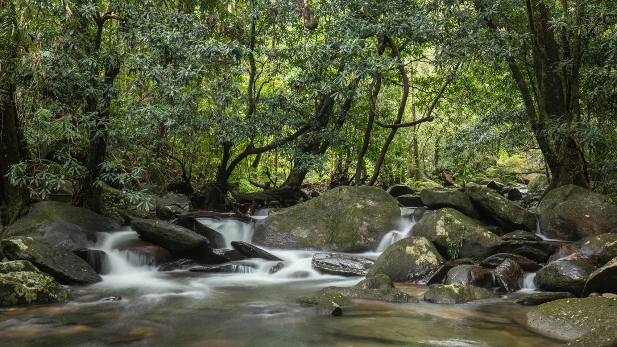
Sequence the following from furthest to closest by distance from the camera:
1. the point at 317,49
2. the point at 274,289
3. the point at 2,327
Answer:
the point at 317,49, the point at 274,289, the point at 2,327

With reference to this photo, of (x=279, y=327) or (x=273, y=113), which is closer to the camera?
(x=279, y=327)

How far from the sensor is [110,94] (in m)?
7.45

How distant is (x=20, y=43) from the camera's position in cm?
611

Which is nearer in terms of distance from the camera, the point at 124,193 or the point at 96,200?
the point at 124,193

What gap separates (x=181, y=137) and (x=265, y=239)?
3166 millimetres

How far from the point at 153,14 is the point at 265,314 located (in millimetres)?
5614

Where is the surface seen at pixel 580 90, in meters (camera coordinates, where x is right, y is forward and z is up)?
(6.77, 10.23, 2.07)

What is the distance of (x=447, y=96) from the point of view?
11906mm

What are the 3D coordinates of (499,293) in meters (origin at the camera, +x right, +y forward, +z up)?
(2.81, 6.06, -1.77)

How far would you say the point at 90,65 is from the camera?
715 cm

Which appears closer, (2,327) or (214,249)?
(2,327)

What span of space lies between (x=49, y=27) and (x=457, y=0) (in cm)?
775

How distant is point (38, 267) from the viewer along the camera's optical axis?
5.99 m

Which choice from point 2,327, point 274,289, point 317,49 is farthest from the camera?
point 317,49

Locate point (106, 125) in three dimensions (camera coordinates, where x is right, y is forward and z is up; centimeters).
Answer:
(-366, 748, 87)

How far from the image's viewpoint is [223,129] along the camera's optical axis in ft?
28.9

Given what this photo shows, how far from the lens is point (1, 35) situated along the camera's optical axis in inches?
229

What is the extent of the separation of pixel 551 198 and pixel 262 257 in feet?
20.8

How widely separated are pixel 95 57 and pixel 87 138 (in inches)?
65.6

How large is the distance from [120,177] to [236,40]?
3311 mm

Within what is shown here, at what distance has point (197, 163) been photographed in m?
13.4

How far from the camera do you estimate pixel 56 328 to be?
4.54 meters
